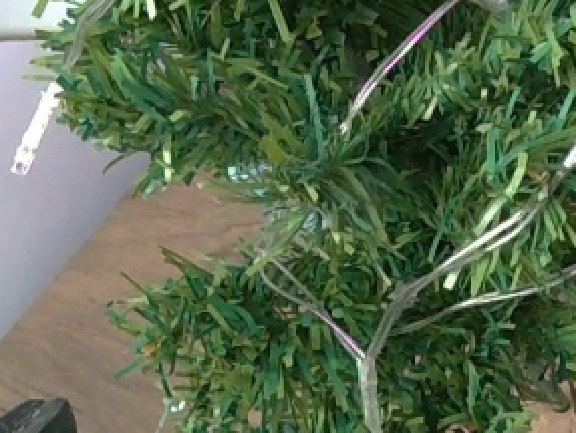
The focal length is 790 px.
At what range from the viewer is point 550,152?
15.4cm

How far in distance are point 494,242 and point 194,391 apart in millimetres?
117

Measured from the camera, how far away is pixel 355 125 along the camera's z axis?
0.659 feet

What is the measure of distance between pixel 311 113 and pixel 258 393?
7.4 centimetres

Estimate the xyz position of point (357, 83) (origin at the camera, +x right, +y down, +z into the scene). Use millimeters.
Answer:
(20, -38, 219)

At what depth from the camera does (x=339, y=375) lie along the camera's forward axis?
0.730 feet

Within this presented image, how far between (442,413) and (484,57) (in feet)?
0.311

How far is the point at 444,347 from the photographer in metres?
0.231

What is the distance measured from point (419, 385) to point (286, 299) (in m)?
0.045

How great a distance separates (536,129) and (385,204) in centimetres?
5.1

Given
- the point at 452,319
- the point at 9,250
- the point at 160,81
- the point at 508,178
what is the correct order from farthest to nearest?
the point at 9,250, the point at 452,319, the point at 160,81, the point at 508,178

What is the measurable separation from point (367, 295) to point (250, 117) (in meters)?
0.061

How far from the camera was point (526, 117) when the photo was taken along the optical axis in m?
0.174

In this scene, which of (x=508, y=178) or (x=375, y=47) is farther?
(x=375, y=47)

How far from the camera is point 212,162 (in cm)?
19.4

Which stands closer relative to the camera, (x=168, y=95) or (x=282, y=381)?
(x=168, y=95)

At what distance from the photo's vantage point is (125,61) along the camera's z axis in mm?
185

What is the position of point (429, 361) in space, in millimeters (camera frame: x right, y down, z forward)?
(41, 41, 228)

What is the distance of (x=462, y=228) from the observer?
185mm

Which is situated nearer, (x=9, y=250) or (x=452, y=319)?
(x=452, y=319)

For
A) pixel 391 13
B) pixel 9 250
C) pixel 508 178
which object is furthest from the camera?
pixel 9 250

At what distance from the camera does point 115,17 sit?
0.178 metres

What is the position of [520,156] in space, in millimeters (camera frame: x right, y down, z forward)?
(45, -12, 149)
